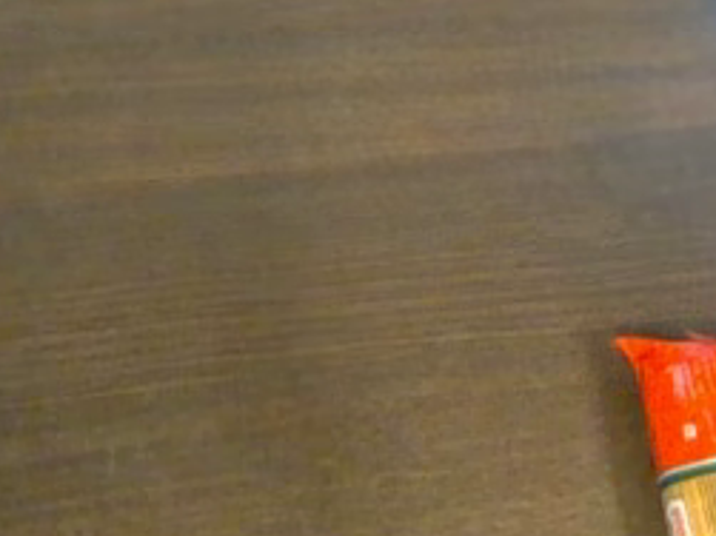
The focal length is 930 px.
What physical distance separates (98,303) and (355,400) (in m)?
0.124

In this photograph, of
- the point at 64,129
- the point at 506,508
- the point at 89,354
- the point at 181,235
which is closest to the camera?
the point at 506,508

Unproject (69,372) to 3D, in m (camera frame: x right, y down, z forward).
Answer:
(-0.123, 0.045, 0.405)

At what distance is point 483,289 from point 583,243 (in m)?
0.056

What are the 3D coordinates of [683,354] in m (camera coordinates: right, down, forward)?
(0.136, 0.036, 0.378)

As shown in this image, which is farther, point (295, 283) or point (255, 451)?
point (295, 283)

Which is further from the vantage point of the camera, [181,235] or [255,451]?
[181,235]

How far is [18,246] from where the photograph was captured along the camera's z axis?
438mm

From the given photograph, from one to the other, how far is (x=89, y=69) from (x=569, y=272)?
0.262m

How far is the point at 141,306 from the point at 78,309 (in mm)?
27

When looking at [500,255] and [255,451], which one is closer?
[255,451]

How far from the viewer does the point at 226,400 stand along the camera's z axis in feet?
1.304

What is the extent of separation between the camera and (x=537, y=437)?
38.8 cm

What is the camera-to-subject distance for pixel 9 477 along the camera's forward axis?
14.96 inches

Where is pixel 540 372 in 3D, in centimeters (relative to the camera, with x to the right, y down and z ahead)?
(8.1, 4.6, 40.3)

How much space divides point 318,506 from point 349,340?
3.02 inches

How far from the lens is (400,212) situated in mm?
448

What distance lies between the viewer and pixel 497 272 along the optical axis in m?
0.430

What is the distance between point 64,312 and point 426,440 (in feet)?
0.558

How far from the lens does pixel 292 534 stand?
36.6cm

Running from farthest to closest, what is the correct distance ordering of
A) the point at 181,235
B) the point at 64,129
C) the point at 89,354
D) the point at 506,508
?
the point at 64,129 > the point at 181,235 > the point at 89,354 > the point at 506,508

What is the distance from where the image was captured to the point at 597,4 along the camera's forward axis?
1.704 ft

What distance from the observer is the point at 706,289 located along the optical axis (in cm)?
42.5
